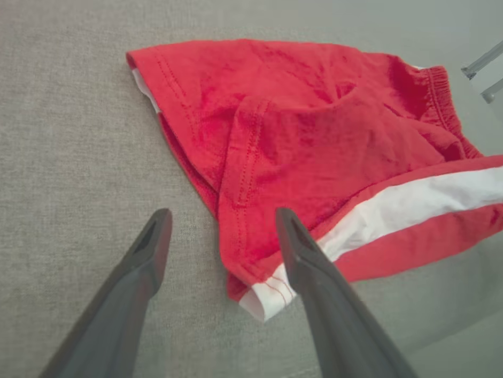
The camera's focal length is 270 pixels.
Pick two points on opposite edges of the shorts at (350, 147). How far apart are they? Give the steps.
Actual size ≈ 20.1 cm
Edges: (314, 42), (394, 273)
Size in pixels = √((394 - 314)² + (273 - 42)²) = 244 px
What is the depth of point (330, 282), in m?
0.069
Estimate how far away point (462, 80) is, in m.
0.474
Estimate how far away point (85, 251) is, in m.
0.127
